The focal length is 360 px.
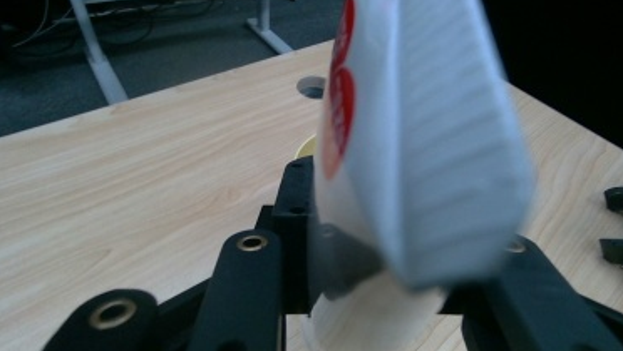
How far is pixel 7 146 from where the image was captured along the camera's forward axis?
344 millimetres

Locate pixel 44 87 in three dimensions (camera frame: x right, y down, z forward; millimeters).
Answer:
(-1008, -333, 1387)

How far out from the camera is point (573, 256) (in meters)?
0.32

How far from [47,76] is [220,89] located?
138.9 centimetres

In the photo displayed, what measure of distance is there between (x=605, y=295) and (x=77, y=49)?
189.3cm

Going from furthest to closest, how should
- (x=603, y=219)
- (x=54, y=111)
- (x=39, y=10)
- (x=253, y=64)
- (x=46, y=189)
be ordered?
(x=39, y=10) > (x=54, y=111) > (x=253, y=64) > (x=603, y=219) > (x=46, y=189)

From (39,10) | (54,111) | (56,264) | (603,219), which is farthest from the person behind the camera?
(39,10)

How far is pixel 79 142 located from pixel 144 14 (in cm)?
177.7

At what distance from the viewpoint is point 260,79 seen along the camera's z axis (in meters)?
0.46

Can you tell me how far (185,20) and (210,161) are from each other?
5.700ft

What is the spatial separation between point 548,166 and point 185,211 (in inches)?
15.17

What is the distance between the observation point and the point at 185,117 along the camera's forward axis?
0.39 m

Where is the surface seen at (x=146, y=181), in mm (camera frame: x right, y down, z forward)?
(-149, 5, 333)

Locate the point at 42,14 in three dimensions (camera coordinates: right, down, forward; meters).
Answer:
(-1.128, -0.679, 1.536)

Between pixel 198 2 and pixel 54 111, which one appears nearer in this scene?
pixel 54 111

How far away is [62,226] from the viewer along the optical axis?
0.29m

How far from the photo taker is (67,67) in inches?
58.10

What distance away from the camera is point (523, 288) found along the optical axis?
62mm

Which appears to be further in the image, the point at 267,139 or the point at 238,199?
the point at 267,139

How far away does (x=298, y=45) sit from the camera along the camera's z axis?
70.66 inches

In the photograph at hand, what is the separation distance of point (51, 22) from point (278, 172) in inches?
69.41

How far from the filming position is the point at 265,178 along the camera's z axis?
13.71 inches

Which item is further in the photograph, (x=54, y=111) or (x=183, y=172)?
(x=54, y=111)
